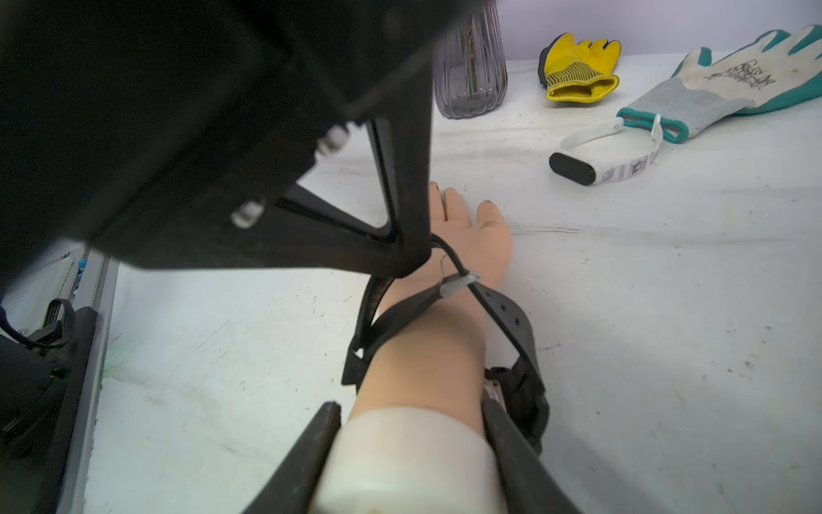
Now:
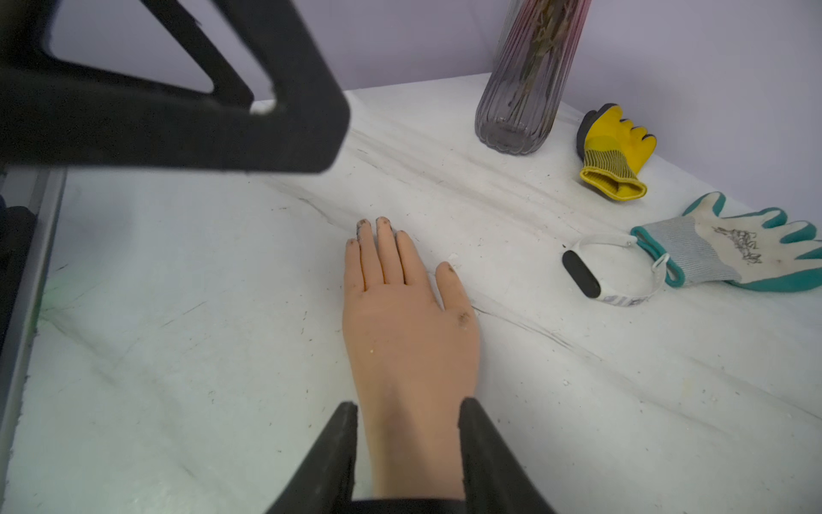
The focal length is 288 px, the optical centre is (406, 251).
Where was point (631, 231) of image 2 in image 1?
[615, 116]
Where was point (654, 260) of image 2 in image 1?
[649, 130]
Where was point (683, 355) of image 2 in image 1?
[713, 192]
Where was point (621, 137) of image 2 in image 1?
[580, 53]
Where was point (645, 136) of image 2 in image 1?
[606, 44]
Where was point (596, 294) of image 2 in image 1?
[593, 178]
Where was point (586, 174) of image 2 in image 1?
[552, 93]
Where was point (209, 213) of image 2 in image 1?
hidden
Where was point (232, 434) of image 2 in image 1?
[263, 408]
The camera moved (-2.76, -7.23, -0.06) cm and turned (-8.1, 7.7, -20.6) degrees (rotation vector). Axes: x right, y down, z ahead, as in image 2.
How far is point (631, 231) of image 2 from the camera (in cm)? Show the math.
Same point in image 1: (615, 116)
Lens distortion: small, but non-square pixels can throw off triangulation
Estimated depth ~ 30.9 cm
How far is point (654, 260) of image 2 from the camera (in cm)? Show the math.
Same point in image 1: (649, 130)
Lens distortion: small, but non-square pixels can throw off triangulation
Estimated depth ~ 29.4 cm
